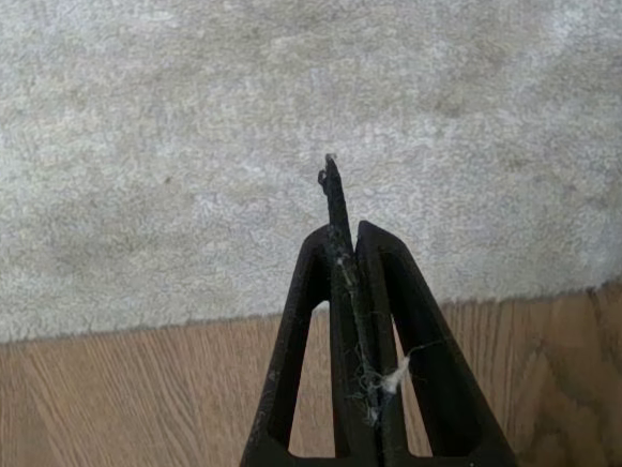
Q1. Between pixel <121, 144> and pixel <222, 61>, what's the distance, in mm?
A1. about 88 mm

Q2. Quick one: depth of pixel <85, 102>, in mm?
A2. about 452 mm

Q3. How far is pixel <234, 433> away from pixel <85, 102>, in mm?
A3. about 280 mm

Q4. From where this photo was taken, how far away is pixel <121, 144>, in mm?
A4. about 461 mm

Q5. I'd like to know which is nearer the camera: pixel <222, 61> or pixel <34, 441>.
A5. pixel <222, 61>

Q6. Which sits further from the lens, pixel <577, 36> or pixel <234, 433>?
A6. pixel <234, 433>

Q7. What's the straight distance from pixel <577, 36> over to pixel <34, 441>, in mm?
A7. about 506 mm

